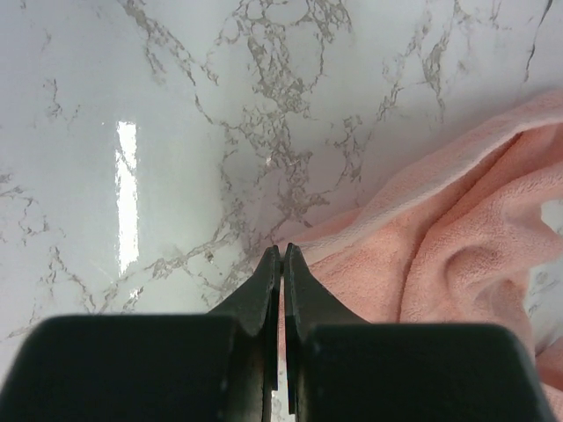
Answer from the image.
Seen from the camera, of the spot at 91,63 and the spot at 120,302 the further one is the spot at 120,302.
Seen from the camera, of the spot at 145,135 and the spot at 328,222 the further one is the spot at 328,222.
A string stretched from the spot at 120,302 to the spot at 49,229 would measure 5.9 centimetres.
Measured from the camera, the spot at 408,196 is 20.6 centimetres away.
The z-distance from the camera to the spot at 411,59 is 21.0 centimetres.
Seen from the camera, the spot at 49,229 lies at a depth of 19.1 centimetres.
